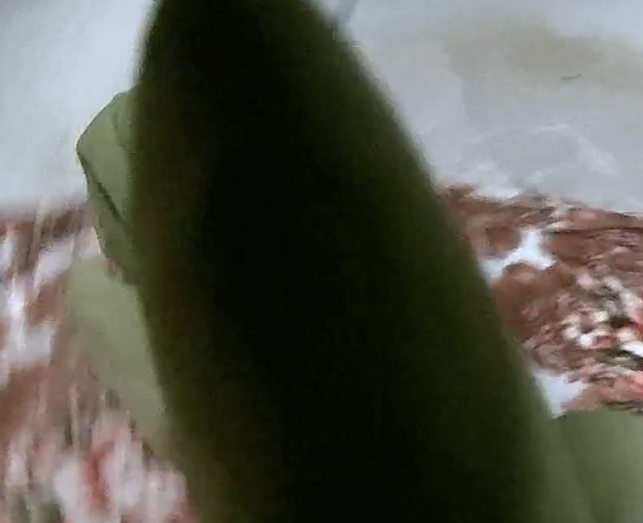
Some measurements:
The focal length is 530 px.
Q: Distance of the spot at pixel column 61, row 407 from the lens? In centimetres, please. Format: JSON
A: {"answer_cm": 47.5}
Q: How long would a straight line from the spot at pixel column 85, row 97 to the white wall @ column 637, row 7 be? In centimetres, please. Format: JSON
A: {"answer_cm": 85.8}
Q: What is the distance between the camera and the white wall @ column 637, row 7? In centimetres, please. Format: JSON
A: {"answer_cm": 62.3}
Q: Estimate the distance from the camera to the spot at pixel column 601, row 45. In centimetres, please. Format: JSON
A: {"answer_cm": 66.1}
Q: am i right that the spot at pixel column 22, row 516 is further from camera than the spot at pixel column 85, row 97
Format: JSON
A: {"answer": false}
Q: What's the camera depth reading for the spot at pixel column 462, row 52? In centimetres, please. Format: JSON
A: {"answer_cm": 70.5}
